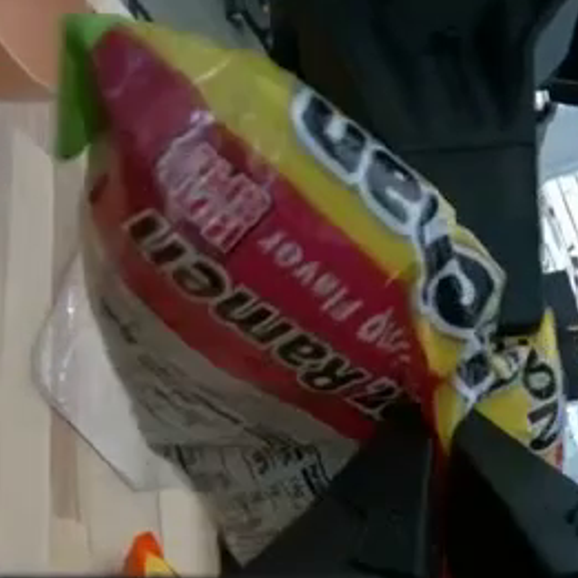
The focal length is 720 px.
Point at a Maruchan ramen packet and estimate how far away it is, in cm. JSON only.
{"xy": [295, 282], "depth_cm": 9.4}
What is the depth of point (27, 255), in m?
0.482
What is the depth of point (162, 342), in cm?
10.3
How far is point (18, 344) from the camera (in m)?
0.445
